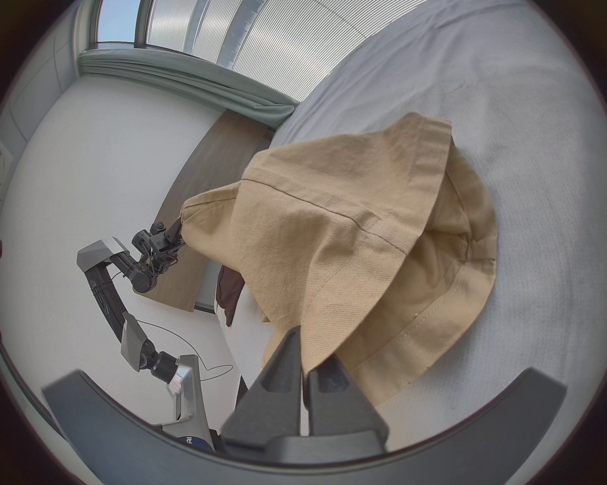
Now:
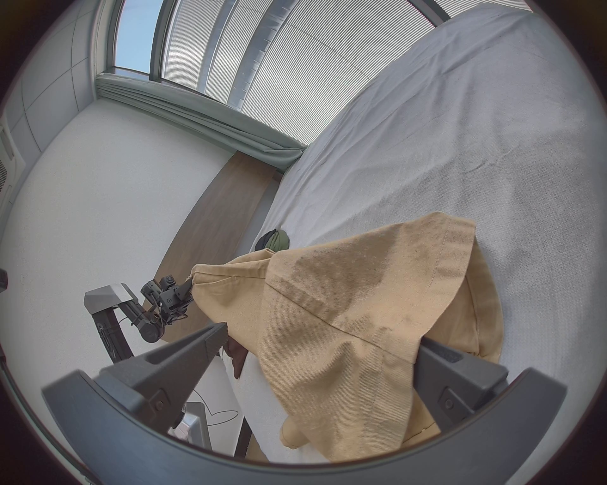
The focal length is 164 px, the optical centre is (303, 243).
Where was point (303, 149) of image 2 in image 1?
[296, 105]
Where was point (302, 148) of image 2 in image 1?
[295, 104]
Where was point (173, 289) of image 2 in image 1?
[163, 233]
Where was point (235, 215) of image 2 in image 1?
[225, 174]
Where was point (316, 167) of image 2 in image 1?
[308, 117]
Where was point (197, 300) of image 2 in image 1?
[186, 238]
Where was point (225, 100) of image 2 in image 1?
[213, 61]
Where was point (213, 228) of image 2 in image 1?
[204, 187]
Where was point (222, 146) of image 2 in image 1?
[210, 105]
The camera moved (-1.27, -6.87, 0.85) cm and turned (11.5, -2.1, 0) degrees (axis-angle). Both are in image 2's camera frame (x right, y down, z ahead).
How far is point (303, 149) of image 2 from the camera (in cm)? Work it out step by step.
In image 1: (296, 105)
Lens distortion: too large to triangulate
Depth by eye: about 118.3 cm
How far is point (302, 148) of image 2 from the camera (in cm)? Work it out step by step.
In image 1: (295, 104)
Lens distortion: too large to triangulate
Depth by eye: about 117.3 cm
